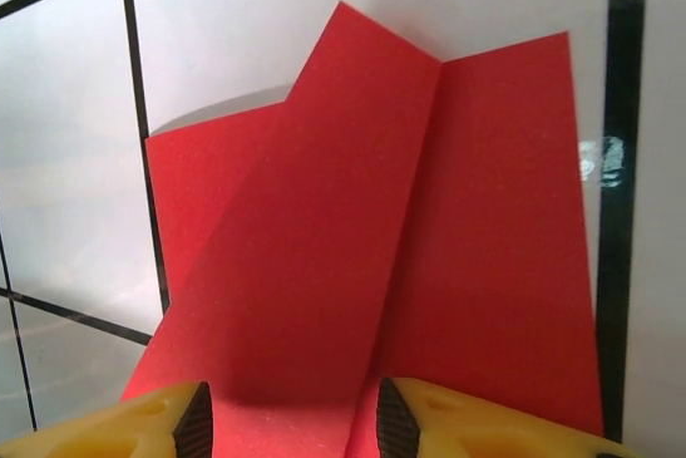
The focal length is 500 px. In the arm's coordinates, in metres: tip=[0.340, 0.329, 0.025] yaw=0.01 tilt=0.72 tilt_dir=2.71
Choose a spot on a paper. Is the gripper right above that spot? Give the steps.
Paper: at (385, 231)
Going straight down, the gripper lands at: (306, 397)
Error right in the picture ≈ 0.014 m
Error up in the picture ≈ 0.034 m
Picture right, in the arm's axes = (cos(yaw), sin(yaw)) = (cos(0.01), sin(0.01)) = (1.000, 0.010)
Picture up, in the arm's axes = (-sin(yaw), cos(yaw)) = (-0.010, 1.000)
Move = error right × picture right + error up × picture up = 0.014 × (1.000, 0.010) + 0.034 × (-0.010, 1.000) = (0.014, 0.034) m
Target = tip + move = (0.340, 0.329) + (0.014, 0.034) = (0.354, 0.363) m
Length of the move = √(0.014² + 0.034²) = 0.037 m
Lined up (within 0.02 m)? 0.037 ≥ 0.02, so no
